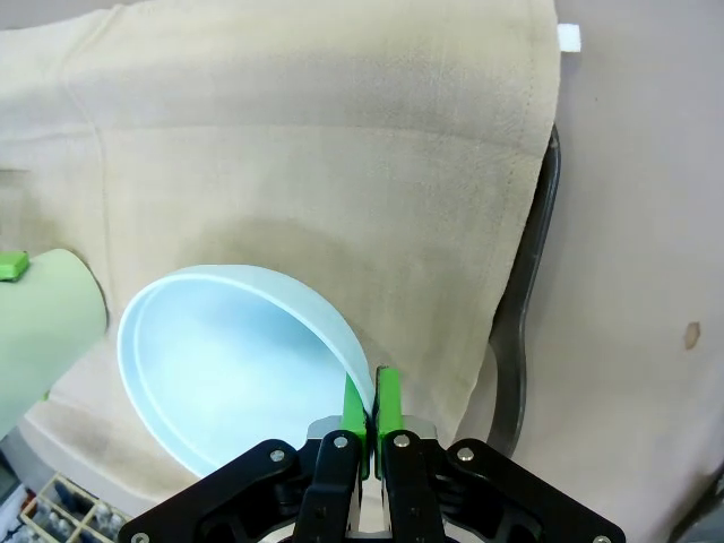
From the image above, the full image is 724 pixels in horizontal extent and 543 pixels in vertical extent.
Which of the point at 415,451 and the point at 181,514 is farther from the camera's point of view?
the point at 415,451

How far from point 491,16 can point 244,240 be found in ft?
0.441

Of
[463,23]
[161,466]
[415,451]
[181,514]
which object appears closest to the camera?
[181,514]

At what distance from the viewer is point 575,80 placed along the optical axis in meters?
0.127

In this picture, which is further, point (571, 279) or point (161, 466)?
point (161, 466)

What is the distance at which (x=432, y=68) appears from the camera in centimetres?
12.0

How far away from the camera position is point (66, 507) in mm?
2190

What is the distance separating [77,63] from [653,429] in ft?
1.171

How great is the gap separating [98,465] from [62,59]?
0.992 feet

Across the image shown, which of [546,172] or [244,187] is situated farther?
[244,187]

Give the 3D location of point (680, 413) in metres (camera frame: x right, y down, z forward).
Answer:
(0.174, 0.074, 0.169)

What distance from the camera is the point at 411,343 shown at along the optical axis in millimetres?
171

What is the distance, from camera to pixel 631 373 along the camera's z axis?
0.167 metres

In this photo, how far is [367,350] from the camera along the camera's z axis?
180mm

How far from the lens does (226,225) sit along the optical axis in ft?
0.570

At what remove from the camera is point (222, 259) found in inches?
7.16

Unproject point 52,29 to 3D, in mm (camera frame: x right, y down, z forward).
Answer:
(-184, -147, 158)

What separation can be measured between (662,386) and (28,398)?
0.327m

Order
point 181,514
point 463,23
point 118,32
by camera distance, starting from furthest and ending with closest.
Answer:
point 118,32 > point 463,23 > point 181,514

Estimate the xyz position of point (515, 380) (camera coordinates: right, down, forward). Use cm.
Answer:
(5.7, 3.9, 14.5)

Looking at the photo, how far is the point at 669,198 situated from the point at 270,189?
0.542 ft

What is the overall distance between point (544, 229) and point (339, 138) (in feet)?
0.259

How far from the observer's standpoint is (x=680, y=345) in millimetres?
155
